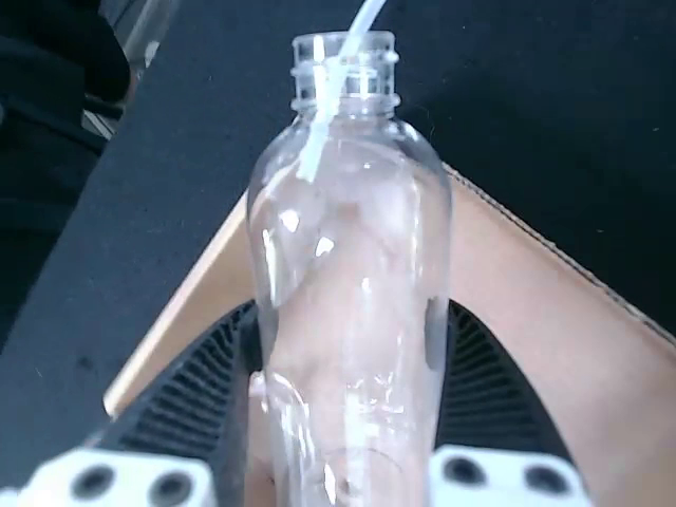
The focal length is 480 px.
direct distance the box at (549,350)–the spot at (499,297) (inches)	1.0
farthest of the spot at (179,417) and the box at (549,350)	box at (549,350)
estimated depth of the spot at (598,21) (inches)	6.2
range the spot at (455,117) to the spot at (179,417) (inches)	5.6
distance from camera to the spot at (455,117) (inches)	7.1
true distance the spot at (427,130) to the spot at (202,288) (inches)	4.2
